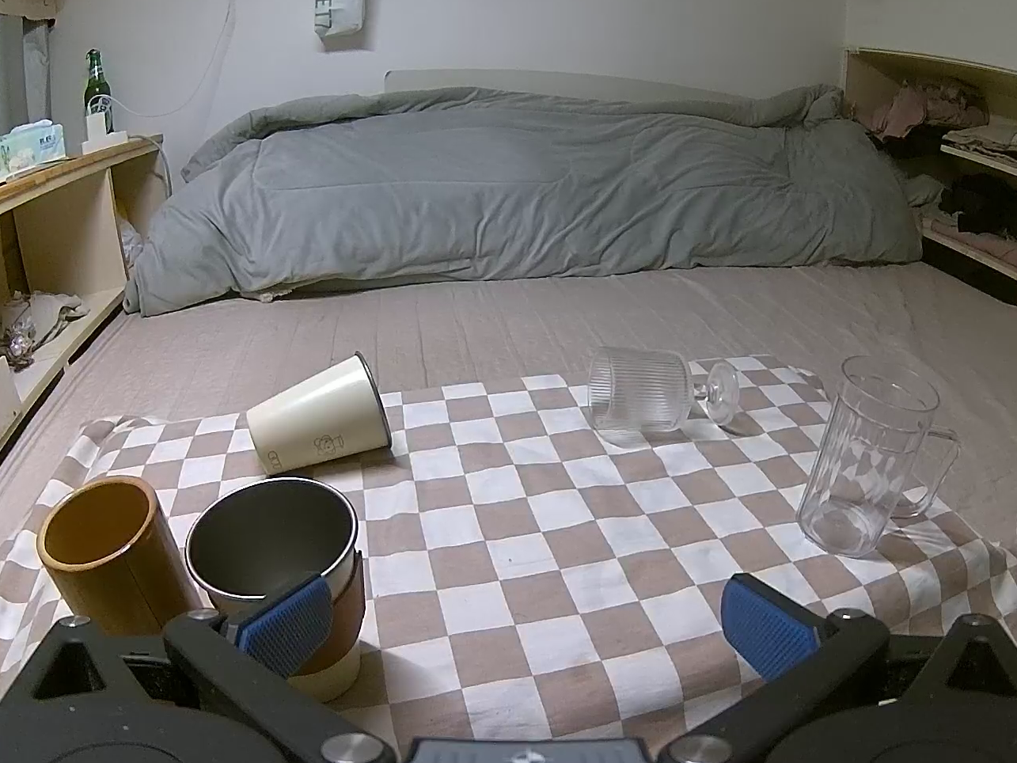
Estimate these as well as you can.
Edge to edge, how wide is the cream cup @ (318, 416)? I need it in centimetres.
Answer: 6.8
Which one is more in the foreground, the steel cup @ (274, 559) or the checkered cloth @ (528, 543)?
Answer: steel cup
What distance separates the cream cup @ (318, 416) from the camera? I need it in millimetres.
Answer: 439
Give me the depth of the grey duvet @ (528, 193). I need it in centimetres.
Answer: 110.3
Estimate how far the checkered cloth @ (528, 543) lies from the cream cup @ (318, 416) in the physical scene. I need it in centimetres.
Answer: 18.8
